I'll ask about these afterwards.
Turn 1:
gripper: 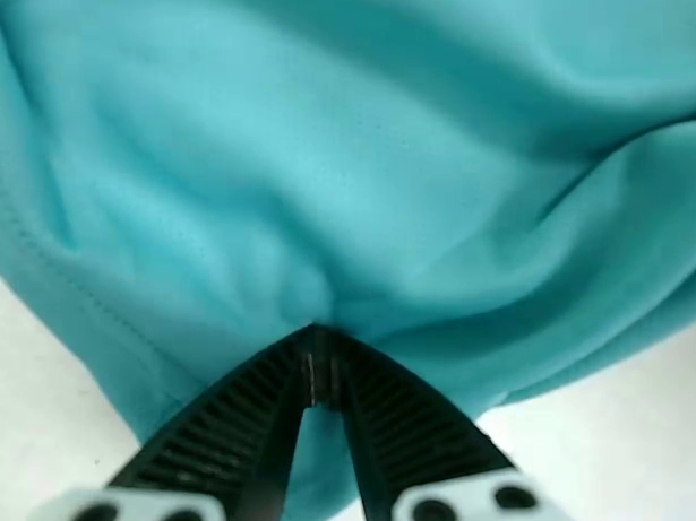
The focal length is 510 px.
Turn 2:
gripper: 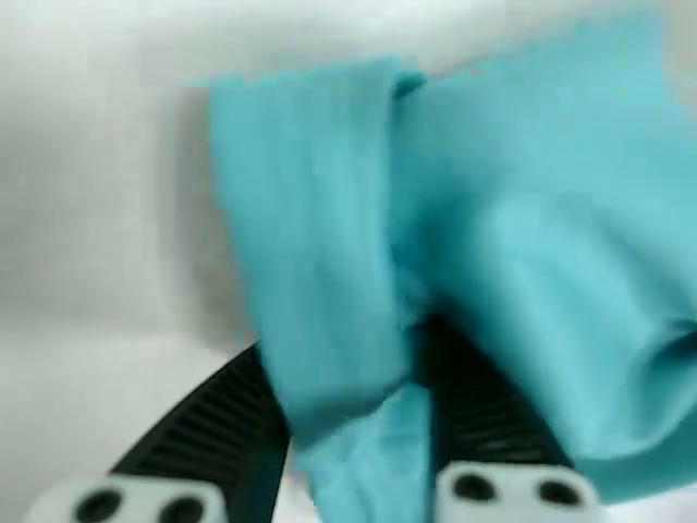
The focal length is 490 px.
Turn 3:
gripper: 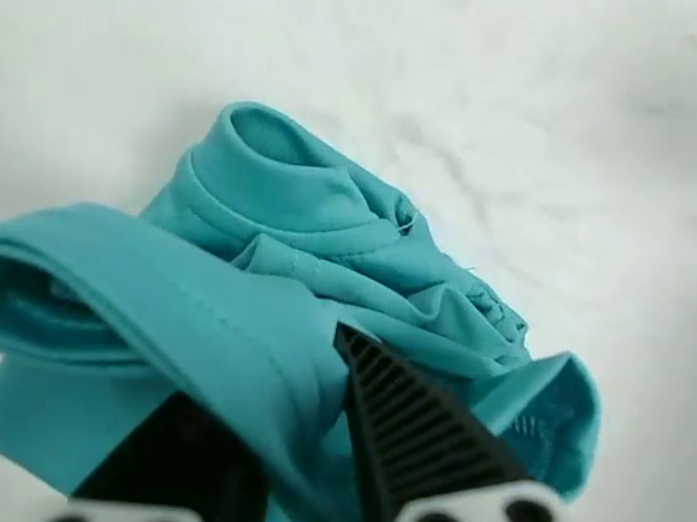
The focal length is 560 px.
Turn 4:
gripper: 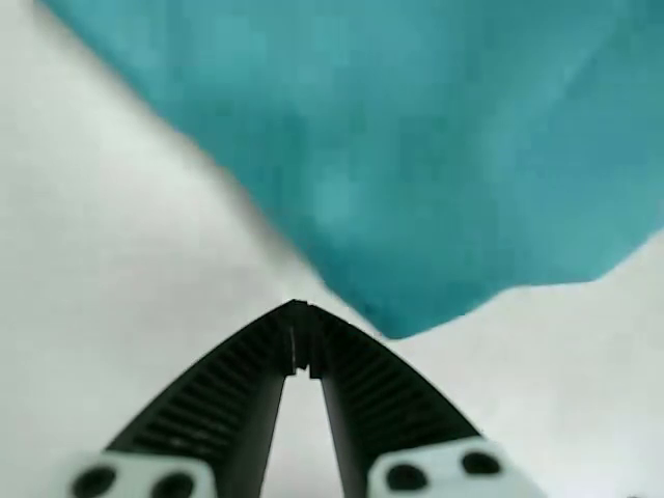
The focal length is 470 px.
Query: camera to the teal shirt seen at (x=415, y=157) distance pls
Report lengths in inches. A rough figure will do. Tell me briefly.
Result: Somewhere near 5 inches.
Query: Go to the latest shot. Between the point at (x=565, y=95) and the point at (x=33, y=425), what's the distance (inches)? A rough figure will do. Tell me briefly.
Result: I get 8 inches.
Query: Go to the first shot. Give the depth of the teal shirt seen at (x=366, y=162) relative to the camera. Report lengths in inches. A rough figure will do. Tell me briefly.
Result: I'd estimate 4 inches.
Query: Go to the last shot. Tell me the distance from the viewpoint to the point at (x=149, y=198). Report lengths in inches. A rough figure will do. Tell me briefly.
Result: The point at (x=149, y=198) sits about 5 inches away.
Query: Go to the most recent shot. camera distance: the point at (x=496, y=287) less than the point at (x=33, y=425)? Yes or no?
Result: yes
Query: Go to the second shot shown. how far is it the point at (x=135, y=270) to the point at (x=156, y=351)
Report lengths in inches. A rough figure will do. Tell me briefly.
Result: roughly 1 inch
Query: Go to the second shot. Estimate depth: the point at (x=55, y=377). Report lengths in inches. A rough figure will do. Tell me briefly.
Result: 5 inches from the camera.
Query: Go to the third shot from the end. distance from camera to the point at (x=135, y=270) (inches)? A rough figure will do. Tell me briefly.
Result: It's 4 inches away.
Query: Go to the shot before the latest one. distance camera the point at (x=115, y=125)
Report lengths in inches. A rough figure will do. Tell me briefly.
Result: It's roughly 7 inches from the lens.
